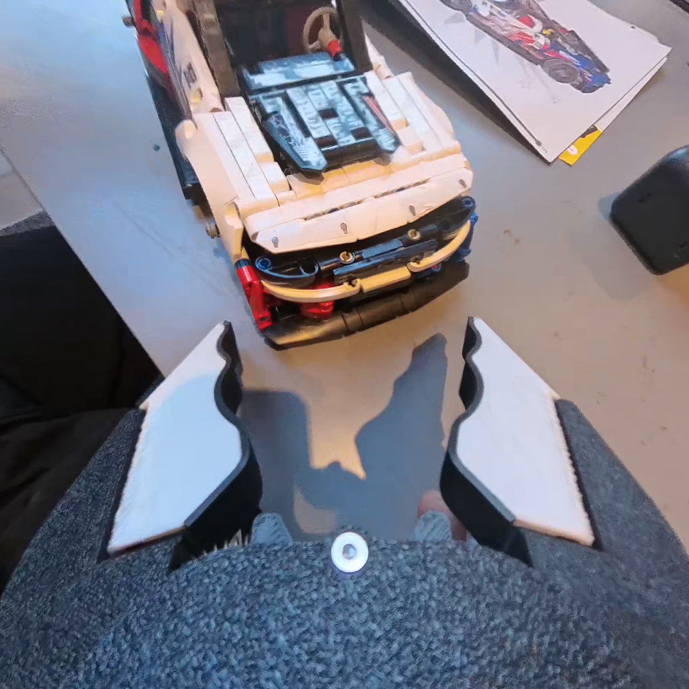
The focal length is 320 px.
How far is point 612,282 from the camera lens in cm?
19.6

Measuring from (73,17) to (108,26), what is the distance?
23 millimetres

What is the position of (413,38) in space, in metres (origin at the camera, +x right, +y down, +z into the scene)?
(0.056, -0.244, 0.257)

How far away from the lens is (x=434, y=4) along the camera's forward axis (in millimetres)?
245

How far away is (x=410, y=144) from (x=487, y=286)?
0.292ft

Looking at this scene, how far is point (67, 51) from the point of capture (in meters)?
0.215

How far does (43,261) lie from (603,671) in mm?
420

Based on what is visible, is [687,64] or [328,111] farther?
[687,64]

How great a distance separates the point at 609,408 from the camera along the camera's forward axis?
0.550 ft

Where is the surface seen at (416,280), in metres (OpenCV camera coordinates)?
(0.038, -0.033, 0.165)

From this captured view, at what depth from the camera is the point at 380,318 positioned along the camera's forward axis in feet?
0.531

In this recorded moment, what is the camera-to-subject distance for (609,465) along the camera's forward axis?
0.069 m

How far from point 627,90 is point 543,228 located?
0.582 feet

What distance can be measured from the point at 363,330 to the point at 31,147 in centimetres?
21.6

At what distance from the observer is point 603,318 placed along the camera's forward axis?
0.612 ft

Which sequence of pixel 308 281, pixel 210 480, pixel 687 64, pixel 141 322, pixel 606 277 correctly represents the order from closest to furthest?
pixel 210 480, pixel 308 281, pixel 141 322, pixel 606 277, pixel 687 64

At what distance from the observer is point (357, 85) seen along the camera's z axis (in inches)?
5.84

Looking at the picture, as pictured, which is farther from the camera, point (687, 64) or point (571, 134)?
point (687, 64)

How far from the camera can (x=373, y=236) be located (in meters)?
0.137

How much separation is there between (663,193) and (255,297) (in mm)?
239

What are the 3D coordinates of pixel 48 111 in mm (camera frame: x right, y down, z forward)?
(-177, -139, 197)

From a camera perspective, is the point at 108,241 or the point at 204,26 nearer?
the point at 204,26

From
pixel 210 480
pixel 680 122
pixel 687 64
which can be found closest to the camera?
pixel 210 480
